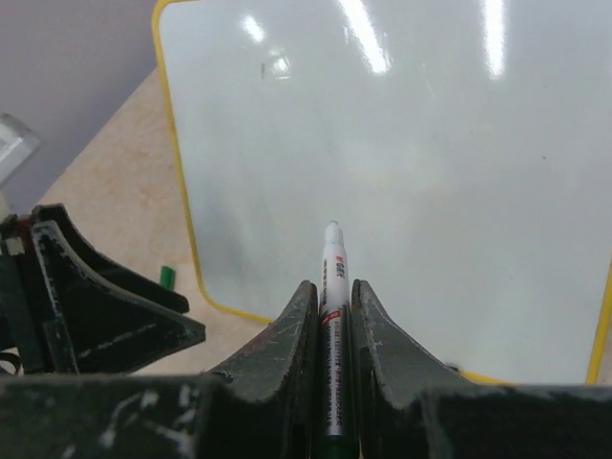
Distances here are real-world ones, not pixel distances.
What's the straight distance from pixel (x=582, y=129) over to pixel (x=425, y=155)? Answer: 9.4 cm.
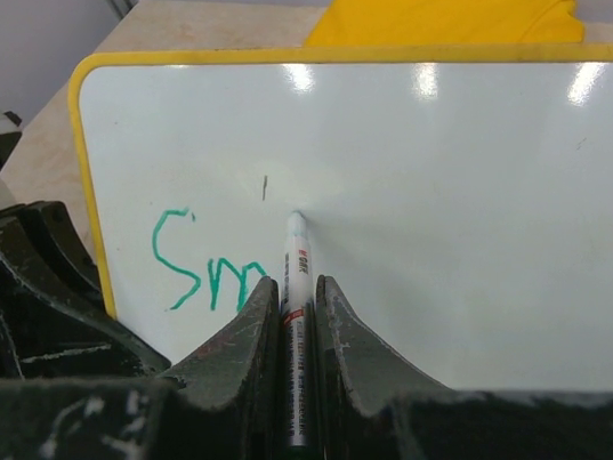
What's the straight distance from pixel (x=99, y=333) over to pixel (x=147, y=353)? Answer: 2.7 cm.
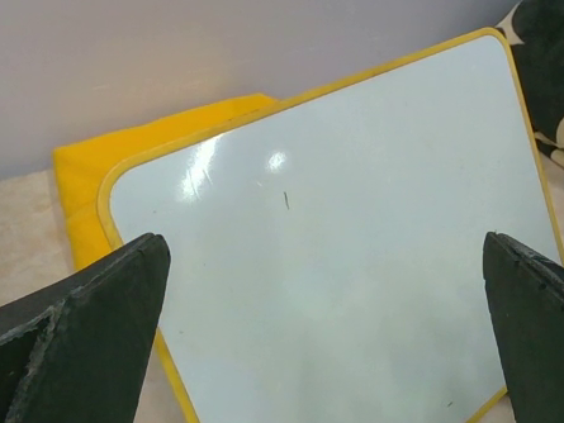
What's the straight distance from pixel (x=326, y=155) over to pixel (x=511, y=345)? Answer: 22.8 cm.
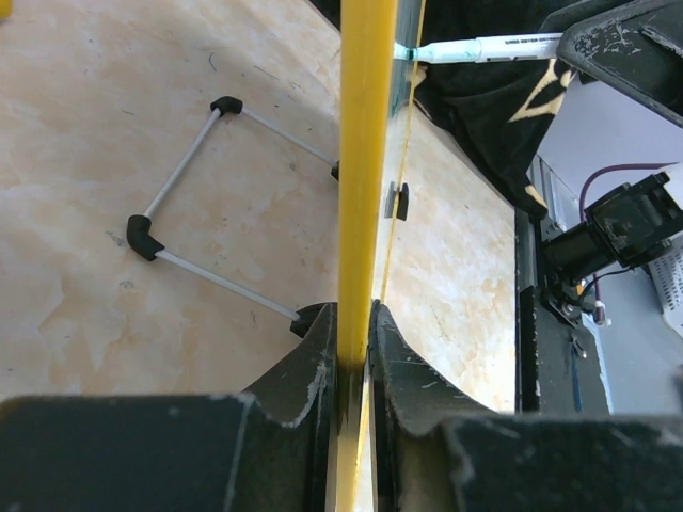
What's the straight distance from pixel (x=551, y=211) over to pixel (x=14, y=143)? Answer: 67.6 cm.
